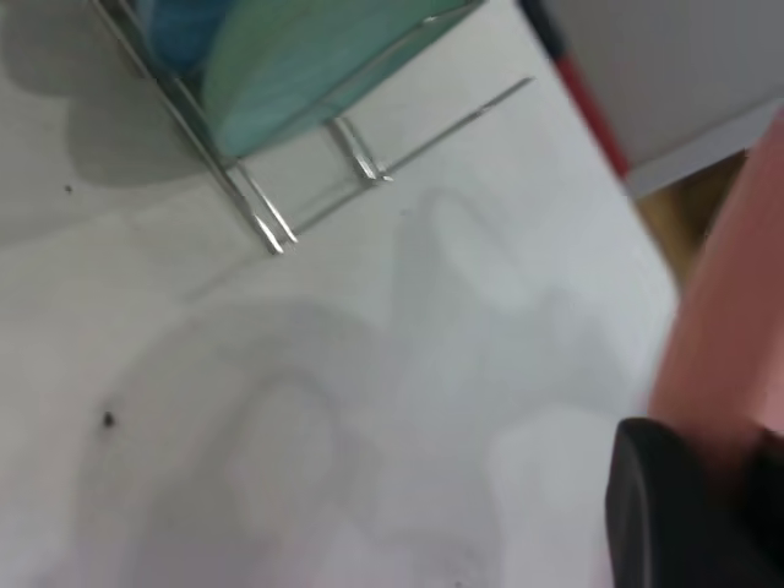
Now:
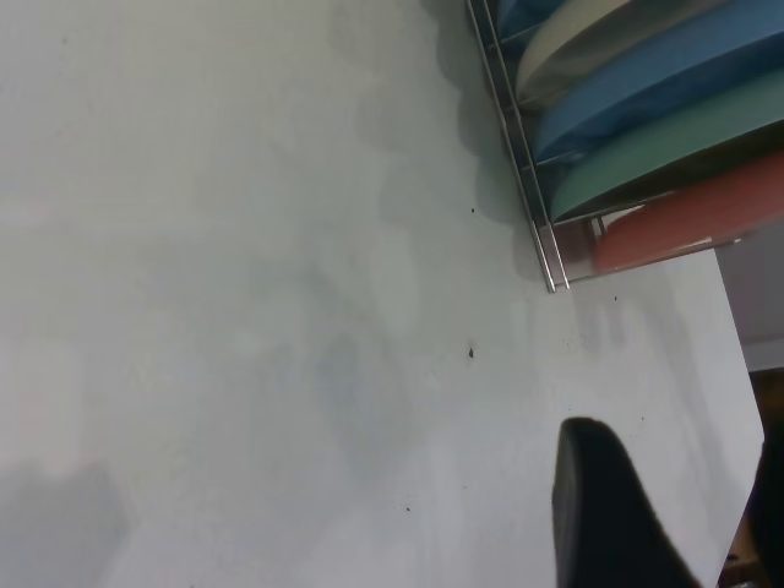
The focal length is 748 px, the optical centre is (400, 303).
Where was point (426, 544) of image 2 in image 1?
out of view
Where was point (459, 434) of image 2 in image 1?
[108, 564]
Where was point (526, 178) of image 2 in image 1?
[181, 103]
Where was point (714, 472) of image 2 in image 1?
[609, 369]
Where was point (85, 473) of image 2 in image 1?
out of view
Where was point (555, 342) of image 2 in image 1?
[302, 323]
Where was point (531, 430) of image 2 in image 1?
[274, 476]
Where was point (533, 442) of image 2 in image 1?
[282, 493]
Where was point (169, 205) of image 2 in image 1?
out of view
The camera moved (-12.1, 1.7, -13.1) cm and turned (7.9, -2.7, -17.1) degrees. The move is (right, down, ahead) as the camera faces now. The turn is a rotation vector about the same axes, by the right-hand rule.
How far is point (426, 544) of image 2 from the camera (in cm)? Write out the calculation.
In image 1: out of view, so can't triangulate
Estimated depth ≈ 30.3 cm
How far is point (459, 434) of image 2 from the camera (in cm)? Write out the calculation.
In image 1: (108, 564)
Lens distortion: small
Without the rotation = (108, 564) rotated by (-7.9, 2.7, 17.1) degrees = (53, 580)
Shift in x = 53 − 459 = -406 px
Pixels from centre = 53 − 400 = -347 px
Depth = (focal length × move right − pixels from centre × move ahead) ÷ shift = (748 × (-12.1) − (-347) × (-13.1)) ÷ (-406) = (-9050.8 − 4545.7) ÷ (-406) = -13596.5 ÷ (-406) = 33.5 cm
